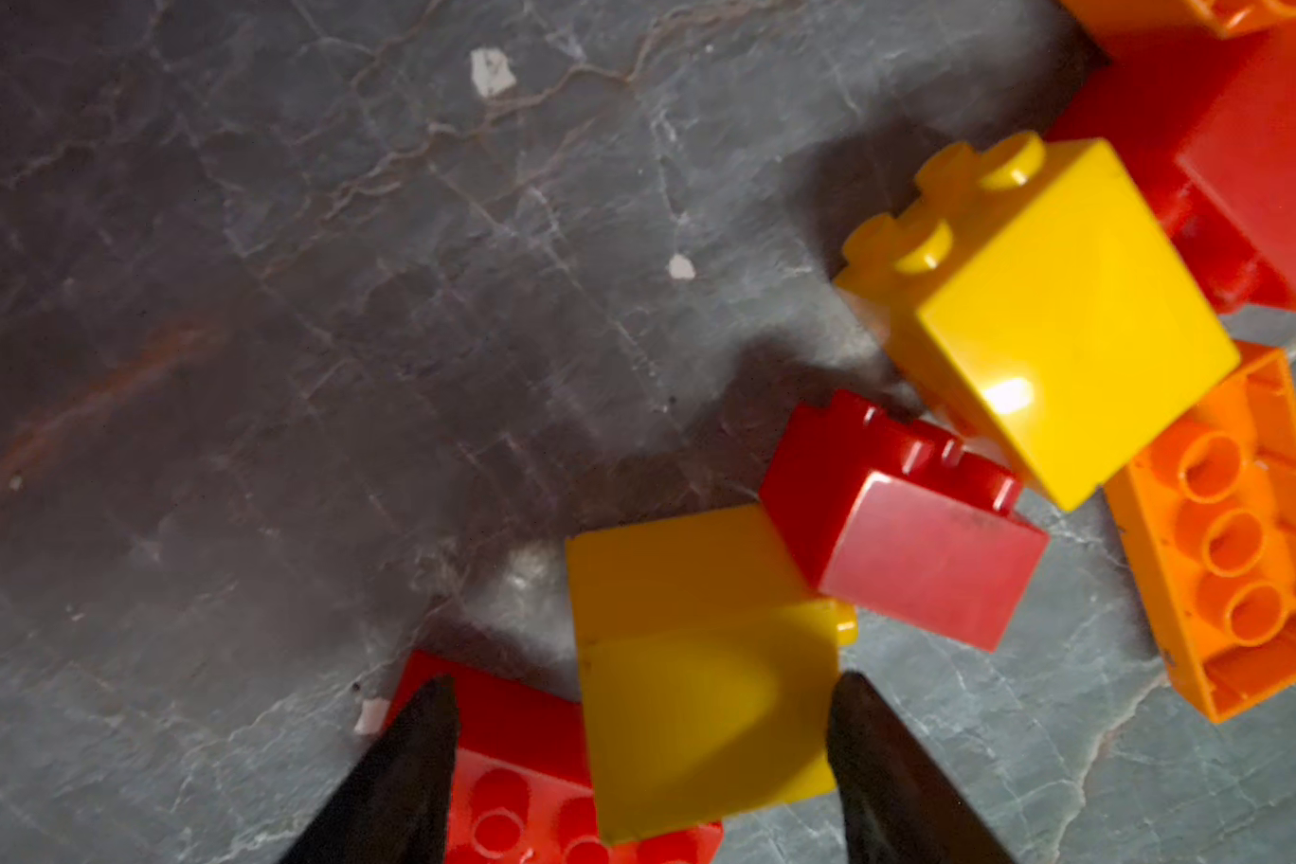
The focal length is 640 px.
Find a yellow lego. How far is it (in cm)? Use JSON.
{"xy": [708, 633], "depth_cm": 9.2}
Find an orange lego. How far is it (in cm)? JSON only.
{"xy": [1213, 499], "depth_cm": 11.7}
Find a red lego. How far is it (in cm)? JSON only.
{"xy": [891, 511], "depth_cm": 9.2}
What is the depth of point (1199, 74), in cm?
8.8
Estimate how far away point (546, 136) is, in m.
0.11
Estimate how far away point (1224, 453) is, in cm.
11.8
